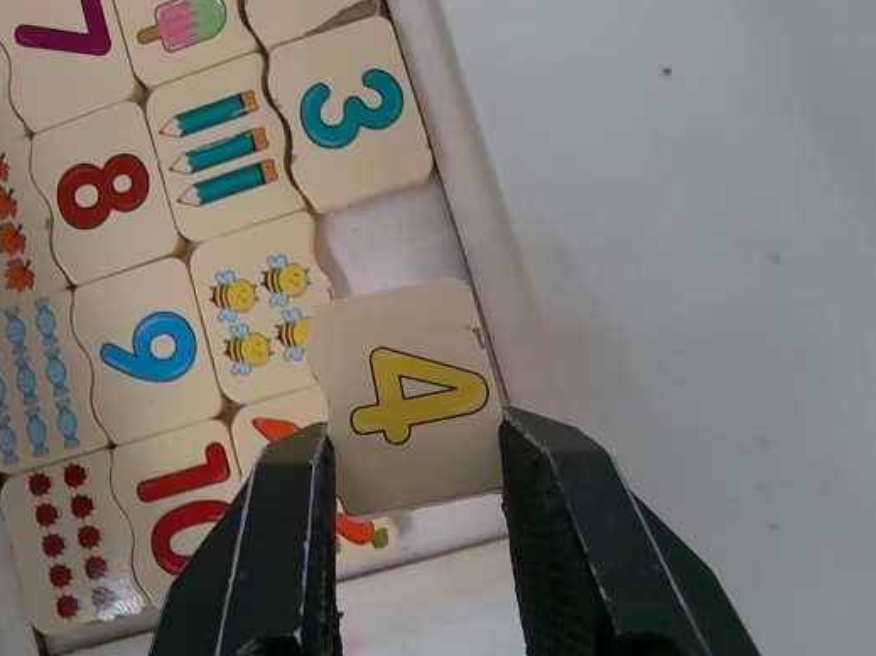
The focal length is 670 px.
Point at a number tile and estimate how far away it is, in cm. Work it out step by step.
Location: (139, 331)
Edges: (124, 274), (165, 430)
Span in the image = √((165 − 124)² + (430 − 274)²) = 161 px
Real span ≈ 3.5 cm
Distance from the camera = focal length × real span ÷ span in the image = 670 × 3.5 ÷ 161 = 14.6 cm
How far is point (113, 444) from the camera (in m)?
0.14
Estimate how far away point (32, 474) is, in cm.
14.5
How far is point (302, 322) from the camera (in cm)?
13.7
